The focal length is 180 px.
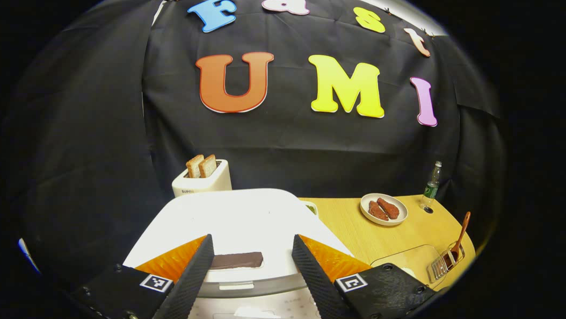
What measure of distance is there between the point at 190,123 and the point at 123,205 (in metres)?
0.479

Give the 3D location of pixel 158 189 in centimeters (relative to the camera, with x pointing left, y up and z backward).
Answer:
(55.8, -14.6, -61.4)

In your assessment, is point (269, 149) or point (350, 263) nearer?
point (350, 263)

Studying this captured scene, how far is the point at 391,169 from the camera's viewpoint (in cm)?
69.7

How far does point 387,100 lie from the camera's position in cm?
60.8

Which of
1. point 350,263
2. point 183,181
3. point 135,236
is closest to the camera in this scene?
point 350,263

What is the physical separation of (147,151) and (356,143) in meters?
0.871

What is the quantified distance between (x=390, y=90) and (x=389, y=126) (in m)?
0.184

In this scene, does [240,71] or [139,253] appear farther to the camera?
[240,71]

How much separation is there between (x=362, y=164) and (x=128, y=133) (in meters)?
0.971

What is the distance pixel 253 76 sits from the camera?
21.99 inches

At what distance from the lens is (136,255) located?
0.094 metres

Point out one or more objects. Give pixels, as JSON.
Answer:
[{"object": "closed white rice cooker", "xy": [249, 214]}]

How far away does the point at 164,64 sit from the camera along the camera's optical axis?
0.482 metres

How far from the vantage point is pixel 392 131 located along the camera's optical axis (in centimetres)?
64.6

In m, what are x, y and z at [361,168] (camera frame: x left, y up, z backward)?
(-0.342, -0.037, -0.693)

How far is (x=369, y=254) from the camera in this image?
31.9 centimetres

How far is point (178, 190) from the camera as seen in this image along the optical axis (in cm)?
34.9
